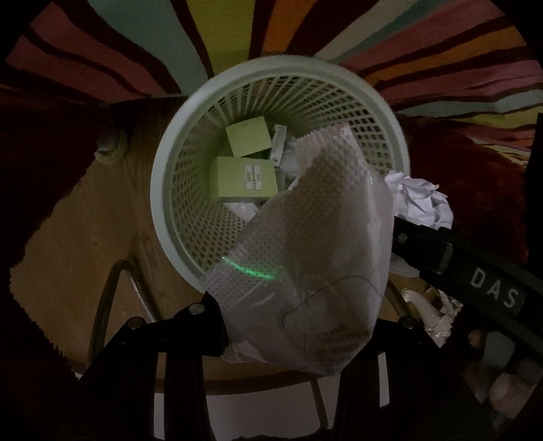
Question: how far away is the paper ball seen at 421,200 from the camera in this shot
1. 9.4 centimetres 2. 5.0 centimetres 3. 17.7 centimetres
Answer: 1.

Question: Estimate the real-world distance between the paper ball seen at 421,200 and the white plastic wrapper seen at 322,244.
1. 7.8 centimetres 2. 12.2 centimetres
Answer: 1.

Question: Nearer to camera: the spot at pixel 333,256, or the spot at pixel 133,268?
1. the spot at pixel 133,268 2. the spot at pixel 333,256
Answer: 2.

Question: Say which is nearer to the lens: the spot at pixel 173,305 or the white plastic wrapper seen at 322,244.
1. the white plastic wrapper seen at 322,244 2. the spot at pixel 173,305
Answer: 1.

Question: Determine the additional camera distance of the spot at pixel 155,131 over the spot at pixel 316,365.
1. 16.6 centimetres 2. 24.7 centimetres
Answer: 2.

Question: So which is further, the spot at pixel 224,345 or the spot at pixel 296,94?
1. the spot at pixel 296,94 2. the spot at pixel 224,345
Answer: 1.

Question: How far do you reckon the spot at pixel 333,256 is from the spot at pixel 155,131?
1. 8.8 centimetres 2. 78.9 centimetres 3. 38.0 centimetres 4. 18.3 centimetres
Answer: 3.

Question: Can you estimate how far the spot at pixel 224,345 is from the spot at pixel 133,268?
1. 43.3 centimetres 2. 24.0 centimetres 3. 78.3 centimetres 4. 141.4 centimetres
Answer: 1.

